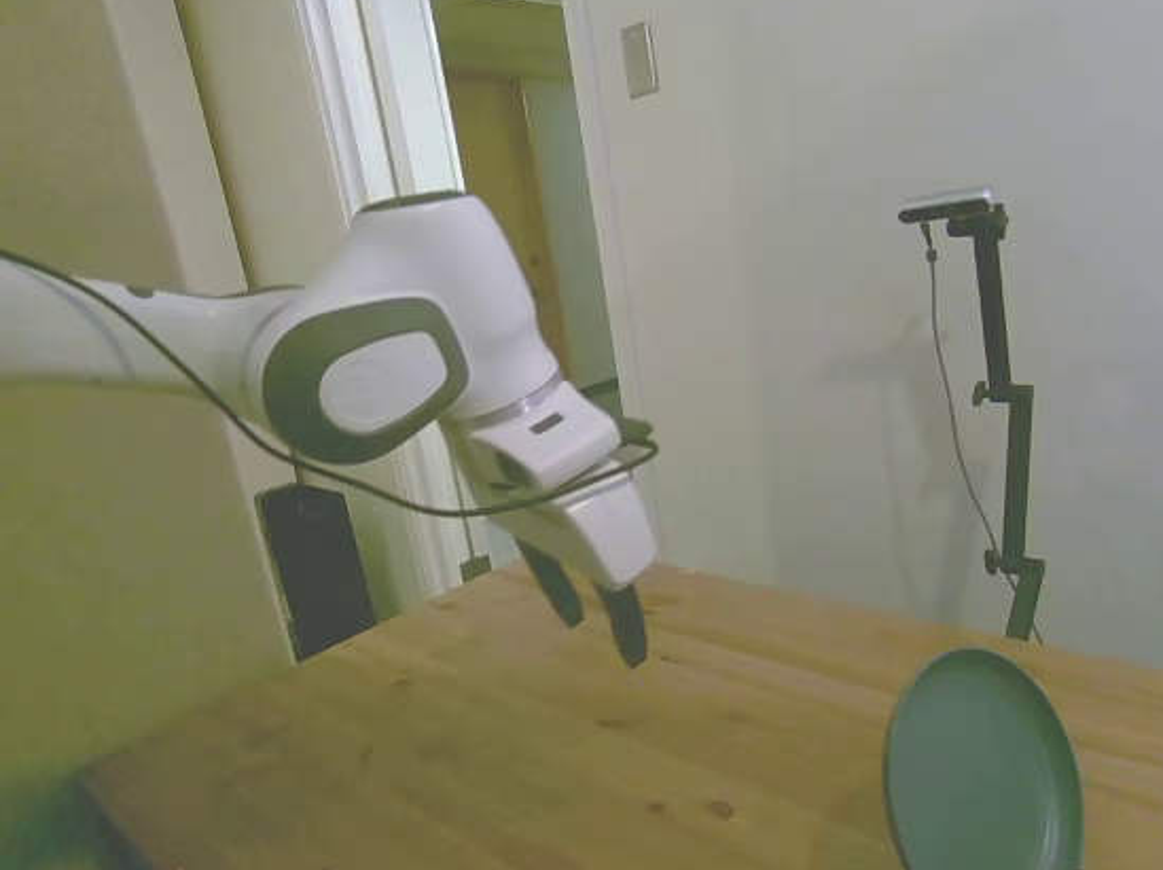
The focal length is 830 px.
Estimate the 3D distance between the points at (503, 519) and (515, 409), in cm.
14.5
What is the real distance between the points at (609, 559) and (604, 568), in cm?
0.8
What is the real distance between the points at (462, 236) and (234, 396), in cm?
18.3
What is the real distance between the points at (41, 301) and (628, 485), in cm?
33.4
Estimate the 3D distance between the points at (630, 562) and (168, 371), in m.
0.303
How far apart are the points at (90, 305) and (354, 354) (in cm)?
16.0
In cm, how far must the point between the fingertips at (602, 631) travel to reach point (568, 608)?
4.1
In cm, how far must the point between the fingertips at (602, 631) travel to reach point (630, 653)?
4.9
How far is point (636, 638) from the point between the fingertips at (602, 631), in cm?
5.2
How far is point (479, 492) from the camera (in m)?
0.657
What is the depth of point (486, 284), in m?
0.501
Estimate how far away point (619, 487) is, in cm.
52.6
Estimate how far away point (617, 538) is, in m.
0.526
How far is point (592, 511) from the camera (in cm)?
51.5
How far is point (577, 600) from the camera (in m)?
0.686
